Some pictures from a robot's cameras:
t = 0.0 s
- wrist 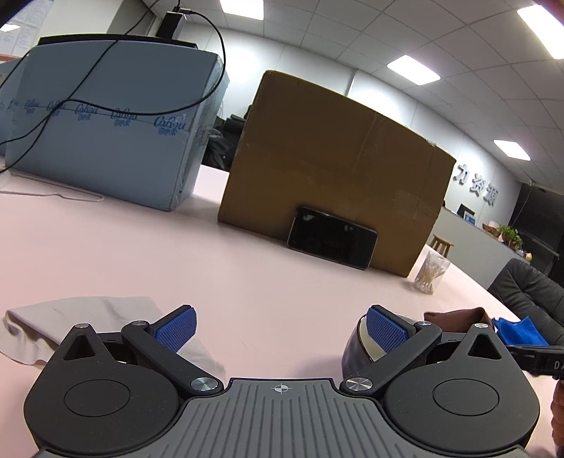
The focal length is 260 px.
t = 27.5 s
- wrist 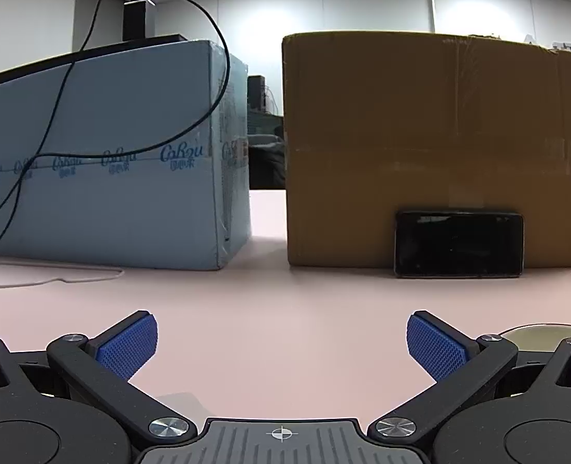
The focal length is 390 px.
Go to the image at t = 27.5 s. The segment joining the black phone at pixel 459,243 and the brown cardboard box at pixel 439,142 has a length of 12.2 cm.
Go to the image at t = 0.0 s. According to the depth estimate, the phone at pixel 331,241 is 47.6 cm from the camera.
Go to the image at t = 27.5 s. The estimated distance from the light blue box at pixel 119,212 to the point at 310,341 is 31.1 cm.
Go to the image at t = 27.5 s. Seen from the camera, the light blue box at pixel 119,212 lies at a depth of 47.5 cm.
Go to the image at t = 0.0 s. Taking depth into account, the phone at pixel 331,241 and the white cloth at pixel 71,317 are 41.9 cm apart.
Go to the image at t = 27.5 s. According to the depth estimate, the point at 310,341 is 31.1 cm from the camera.
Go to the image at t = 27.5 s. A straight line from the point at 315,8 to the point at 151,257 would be 411.5 cm long.
